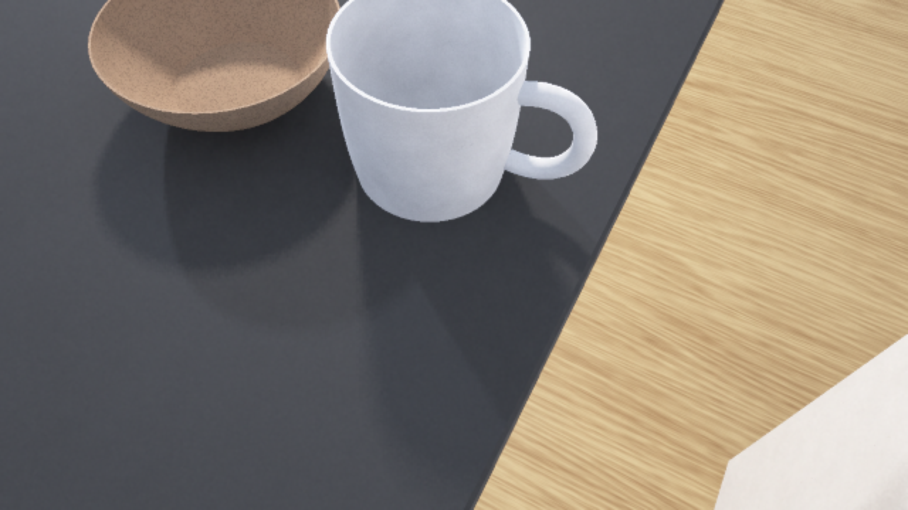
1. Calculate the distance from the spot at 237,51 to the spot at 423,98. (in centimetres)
11.3cm.
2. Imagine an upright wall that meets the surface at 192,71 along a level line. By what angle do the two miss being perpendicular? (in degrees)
1 deg.
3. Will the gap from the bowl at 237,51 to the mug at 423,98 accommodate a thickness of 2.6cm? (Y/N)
N.
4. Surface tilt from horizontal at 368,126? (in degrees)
89 deg.
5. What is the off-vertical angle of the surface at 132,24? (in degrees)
30 deg.
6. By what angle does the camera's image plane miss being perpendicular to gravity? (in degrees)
32 deg.
